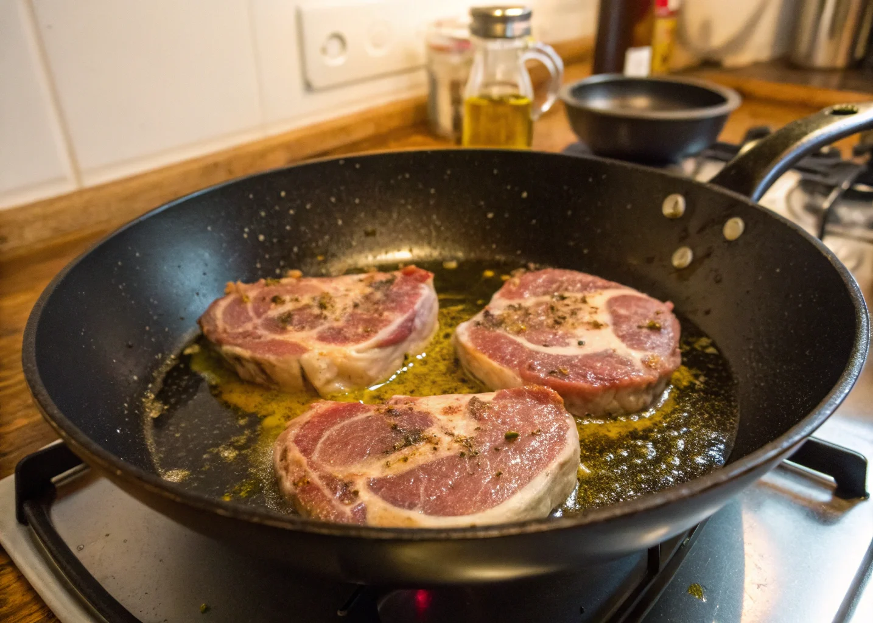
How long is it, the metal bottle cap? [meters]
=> I'd say 0.048 metres.
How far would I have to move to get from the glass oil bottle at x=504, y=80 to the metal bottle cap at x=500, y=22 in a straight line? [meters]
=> roughly 0.064 metres
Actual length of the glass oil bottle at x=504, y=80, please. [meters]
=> I'd put the glass oil bottle at x=504, y=80 at 0.119 metres.
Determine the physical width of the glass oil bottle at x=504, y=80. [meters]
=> Looks like 0.076 metres.
